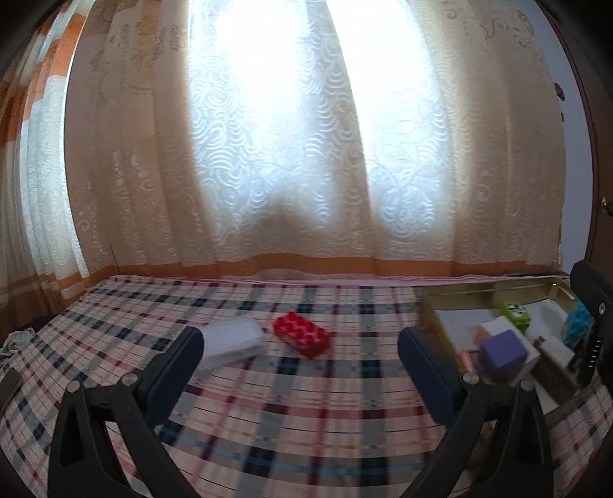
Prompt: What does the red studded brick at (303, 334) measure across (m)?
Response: 0.035 metres

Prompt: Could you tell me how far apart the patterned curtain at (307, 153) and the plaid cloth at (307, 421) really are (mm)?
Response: 329 millimetres

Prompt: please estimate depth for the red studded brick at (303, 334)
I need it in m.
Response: 0.237 metres

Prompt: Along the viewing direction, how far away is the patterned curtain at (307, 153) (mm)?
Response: 317 millimetres

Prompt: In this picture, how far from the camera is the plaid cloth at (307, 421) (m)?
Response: 0.157 metres

